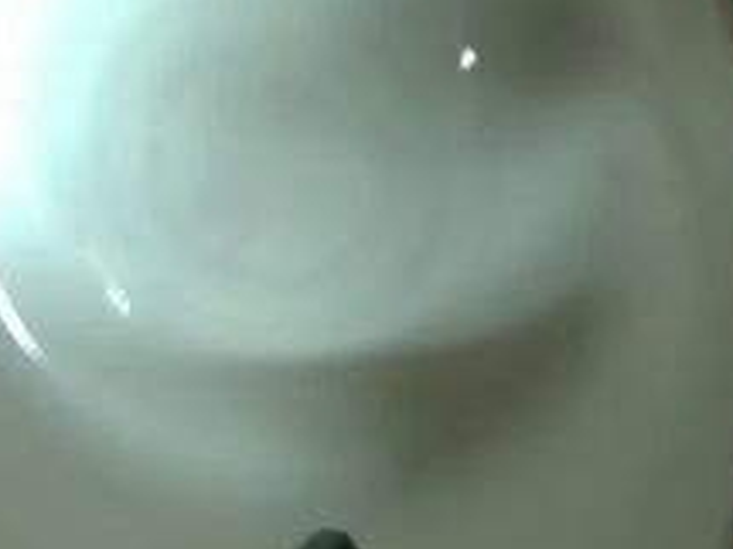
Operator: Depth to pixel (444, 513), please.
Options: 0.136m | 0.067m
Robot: 0.136m
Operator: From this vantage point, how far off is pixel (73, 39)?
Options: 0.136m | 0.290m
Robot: 0.136m
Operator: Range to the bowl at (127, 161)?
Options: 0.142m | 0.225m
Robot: 0.142m
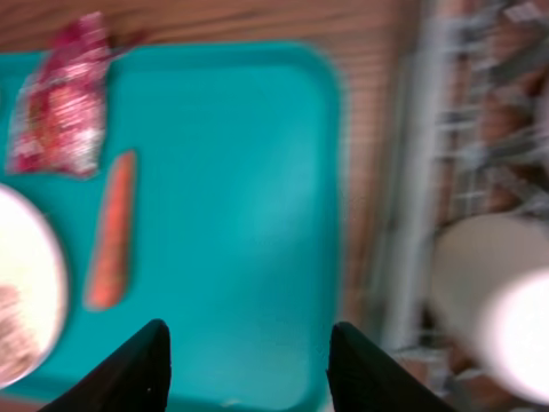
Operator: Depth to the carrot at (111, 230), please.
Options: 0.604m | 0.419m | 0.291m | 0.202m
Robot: 0.291m
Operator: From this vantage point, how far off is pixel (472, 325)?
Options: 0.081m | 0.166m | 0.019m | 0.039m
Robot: 0.166m
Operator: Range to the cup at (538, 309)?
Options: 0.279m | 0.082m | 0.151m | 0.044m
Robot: 0.151m
